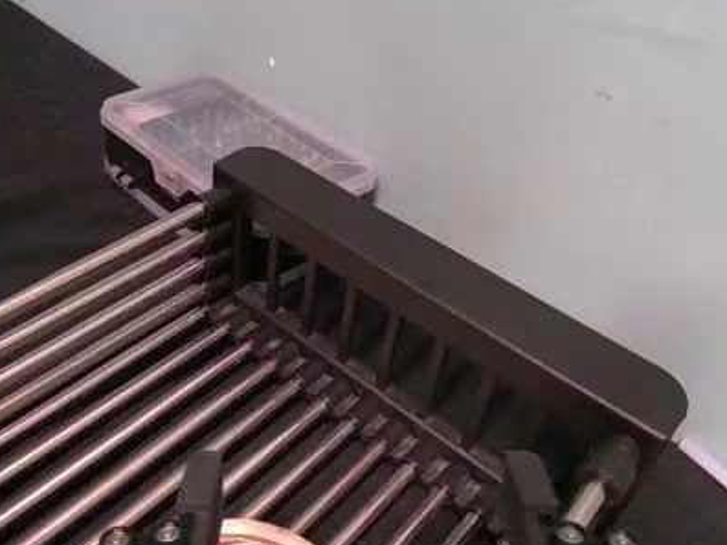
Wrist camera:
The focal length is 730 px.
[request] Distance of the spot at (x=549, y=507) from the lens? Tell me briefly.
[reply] Approximately 16.6 centimeters.
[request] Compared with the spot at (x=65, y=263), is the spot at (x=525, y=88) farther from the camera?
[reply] no
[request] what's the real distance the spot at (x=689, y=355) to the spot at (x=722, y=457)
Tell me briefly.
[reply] Best guess: 5.2 centimeters.
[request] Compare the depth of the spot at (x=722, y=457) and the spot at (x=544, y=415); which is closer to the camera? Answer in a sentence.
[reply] The spot at (x=544, y=415) is in front.
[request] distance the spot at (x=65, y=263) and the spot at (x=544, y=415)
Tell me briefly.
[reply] Around 27.2 centimeters, point to point.
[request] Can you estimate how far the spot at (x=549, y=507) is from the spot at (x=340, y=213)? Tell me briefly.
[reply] Estimated: 17.0 centimeters.
